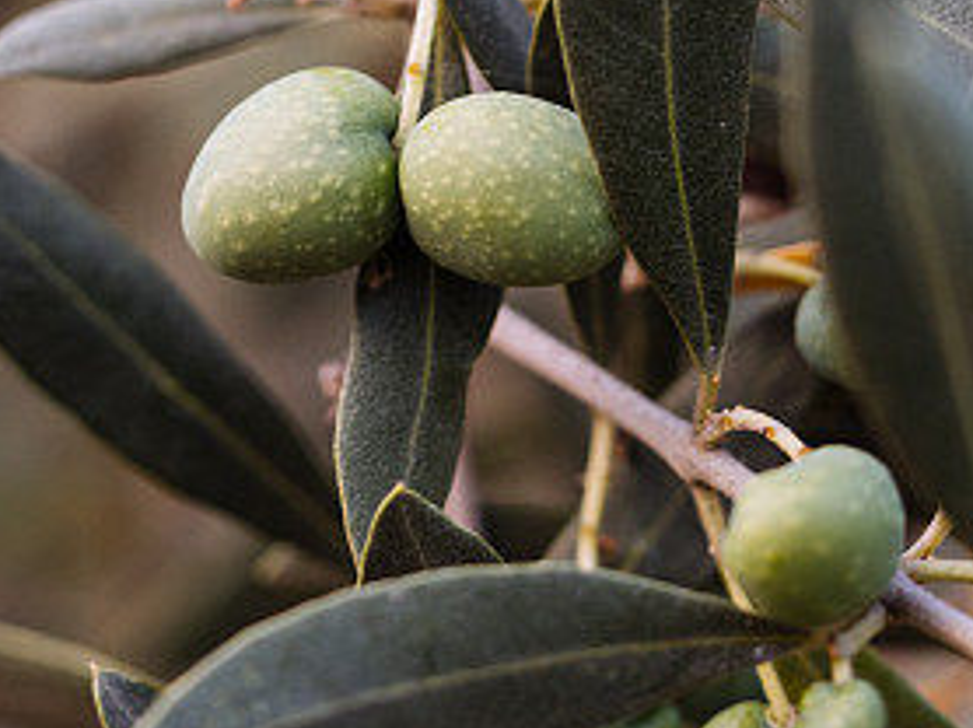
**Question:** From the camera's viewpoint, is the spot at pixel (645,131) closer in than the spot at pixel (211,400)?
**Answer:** Yes.

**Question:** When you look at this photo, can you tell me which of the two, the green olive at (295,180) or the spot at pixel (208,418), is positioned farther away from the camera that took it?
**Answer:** The spot at pixel (208,418).

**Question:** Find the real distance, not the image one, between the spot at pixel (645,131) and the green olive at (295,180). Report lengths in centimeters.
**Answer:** 2.7 cm.

